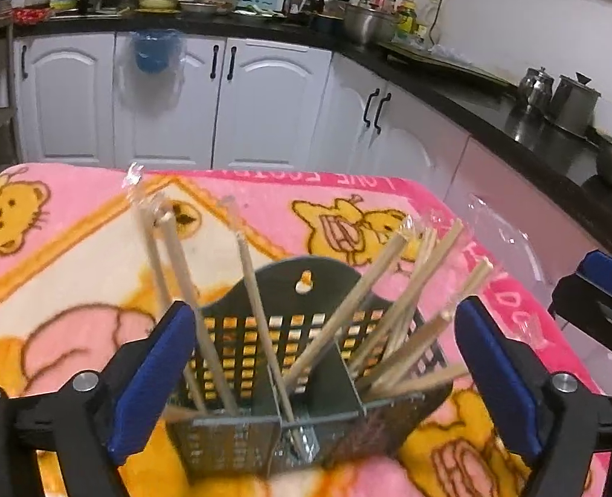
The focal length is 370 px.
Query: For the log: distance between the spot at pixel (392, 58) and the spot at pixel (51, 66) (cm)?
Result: 120.8 cm
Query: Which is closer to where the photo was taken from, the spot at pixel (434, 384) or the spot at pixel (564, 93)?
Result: the spot at pixel (434, 384)
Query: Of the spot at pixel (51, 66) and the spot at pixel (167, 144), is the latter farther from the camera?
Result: yes
